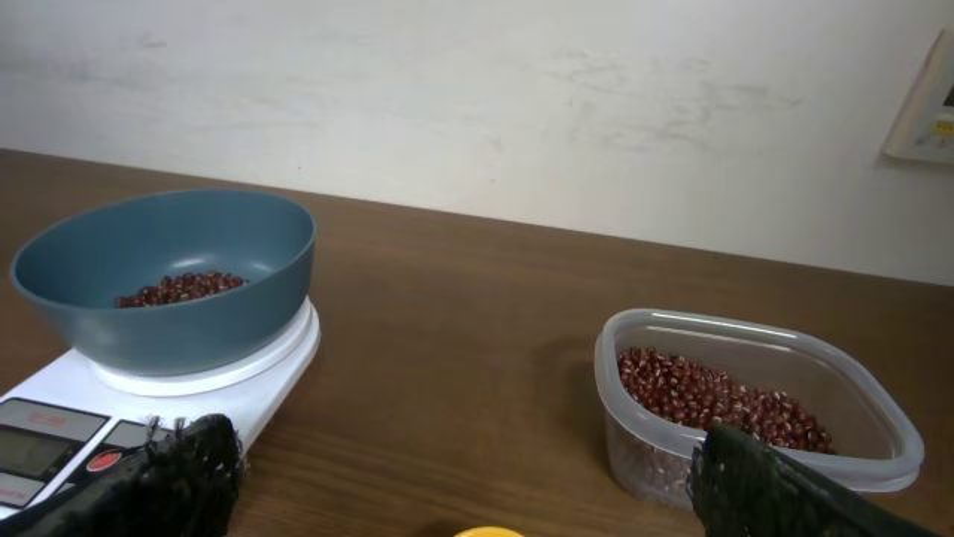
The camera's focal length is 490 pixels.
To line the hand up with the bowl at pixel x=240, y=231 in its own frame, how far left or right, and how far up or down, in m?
left: 0.188, down: 0.063
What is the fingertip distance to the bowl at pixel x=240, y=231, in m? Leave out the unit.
0.352
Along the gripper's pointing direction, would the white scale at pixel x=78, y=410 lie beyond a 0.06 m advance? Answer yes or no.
Yes.
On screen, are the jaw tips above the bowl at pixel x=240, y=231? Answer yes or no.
No.
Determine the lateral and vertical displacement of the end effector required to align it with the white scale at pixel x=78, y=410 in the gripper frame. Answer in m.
left: 0.234, down: 0.124
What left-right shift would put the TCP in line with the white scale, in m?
left: 0.234
